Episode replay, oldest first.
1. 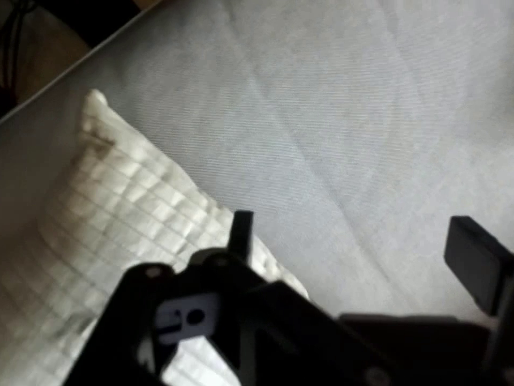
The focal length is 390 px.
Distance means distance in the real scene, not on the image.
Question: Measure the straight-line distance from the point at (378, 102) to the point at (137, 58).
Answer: 0.221 m.

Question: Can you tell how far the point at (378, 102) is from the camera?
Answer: 0.374 m.

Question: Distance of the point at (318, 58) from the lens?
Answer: 0.353 m.

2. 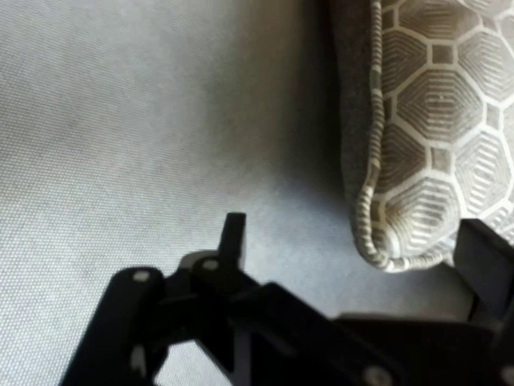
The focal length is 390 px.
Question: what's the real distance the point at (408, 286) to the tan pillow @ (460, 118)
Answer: 0.216 m.

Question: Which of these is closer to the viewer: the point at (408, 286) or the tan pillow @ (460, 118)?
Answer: The tan pillow @ (460, 118).

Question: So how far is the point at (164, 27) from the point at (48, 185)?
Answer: 0.122 m.

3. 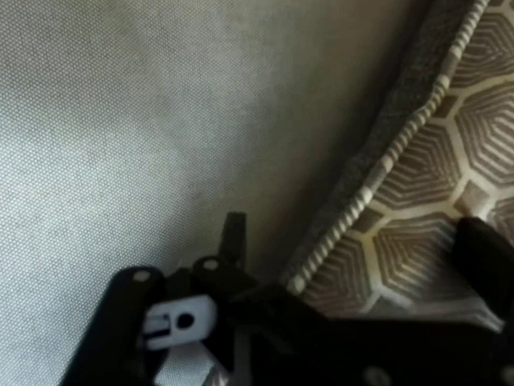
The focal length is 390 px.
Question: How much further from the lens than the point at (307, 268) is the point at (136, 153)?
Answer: 0.045 m.

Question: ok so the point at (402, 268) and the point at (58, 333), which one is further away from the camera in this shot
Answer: The point at (58, 333).

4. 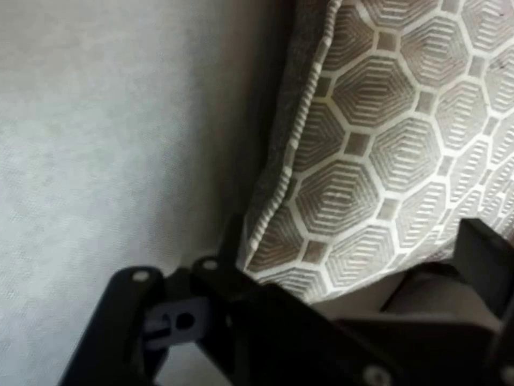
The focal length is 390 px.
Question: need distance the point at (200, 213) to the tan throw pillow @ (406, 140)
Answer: 0.136 m.

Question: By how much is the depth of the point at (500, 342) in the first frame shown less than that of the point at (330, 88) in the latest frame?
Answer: 0.142 m.

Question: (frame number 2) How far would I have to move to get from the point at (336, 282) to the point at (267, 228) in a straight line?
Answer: 0.080 m.

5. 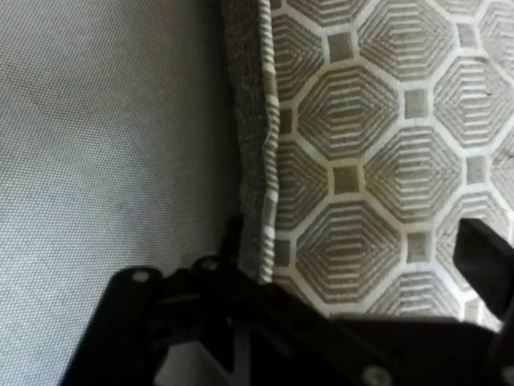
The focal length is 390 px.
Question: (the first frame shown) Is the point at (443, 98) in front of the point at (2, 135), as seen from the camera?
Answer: No.

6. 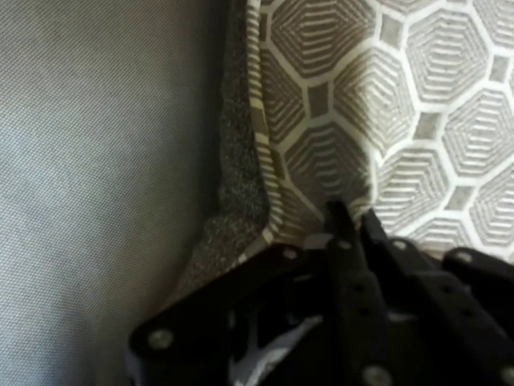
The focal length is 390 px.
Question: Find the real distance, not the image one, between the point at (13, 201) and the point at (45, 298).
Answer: 0.052 m.

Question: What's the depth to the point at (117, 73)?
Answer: 0.233 m.

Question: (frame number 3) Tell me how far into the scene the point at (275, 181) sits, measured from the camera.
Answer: 0.229 m.

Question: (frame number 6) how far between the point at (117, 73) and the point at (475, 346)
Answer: 0.224 m.

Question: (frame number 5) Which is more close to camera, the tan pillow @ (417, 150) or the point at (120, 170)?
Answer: The tan pillow @ (417, 150).

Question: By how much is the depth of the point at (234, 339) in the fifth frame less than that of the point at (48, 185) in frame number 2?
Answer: 0.087 m.

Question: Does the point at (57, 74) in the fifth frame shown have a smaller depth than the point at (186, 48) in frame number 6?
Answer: Yes.

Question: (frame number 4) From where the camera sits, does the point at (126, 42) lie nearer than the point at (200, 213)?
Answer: Yes.

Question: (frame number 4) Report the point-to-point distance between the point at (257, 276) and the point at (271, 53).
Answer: 0.179 m.

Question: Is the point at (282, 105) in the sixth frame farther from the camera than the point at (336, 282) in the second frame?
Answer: No.

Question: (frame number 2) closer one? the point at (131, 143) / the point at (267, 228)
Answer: The point at (131, 143).

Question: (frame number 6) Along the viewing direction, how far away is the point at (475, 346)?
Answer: 0.075 m.

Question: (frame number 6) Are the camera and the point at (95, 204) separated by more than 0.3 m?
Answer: No.

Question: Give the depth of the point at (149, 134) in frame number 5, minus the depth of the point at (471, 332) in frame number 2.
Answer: 0.145 m.

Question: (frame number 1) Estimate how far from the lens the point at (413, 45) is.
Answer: 0.371 m.

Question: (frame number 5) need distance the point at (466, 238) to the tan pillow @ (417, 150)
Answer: 0.044 m.

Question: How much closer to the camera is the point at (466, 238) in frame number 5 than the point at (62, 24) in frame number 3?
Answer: 0.032 m.

